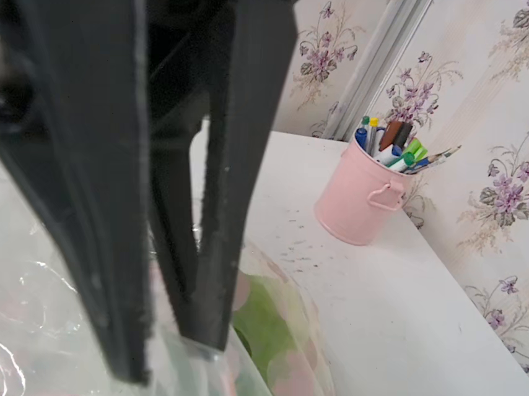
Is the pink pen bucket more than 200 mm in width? nope
